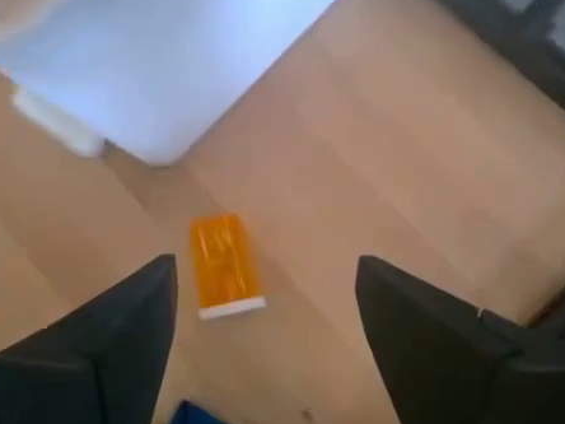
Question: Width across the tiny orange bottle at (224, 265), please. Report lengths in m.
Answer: My estimate is 0.043 meters.

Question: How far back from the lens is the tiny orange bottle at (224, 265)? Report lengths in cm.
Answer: About 29.2 centimeters.

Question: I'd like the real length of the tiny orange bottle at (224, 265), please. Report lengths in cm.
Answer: Probably 7.3 centimeters.

